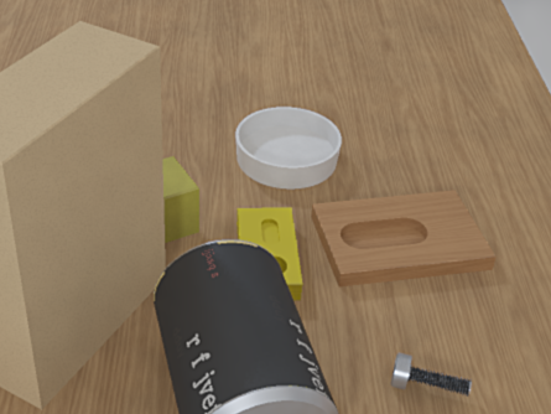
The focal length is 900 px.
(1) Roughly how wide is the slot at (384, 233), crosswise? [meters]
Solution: 0.026 metres
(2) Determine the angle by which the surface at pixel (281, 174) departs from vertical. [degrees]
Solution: 3 degrees
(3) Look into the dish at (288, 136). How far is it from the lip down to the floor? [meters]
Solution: 0.015 metres
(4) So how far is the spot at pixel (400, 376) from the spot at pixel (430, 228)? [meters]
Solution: 0.132 metres
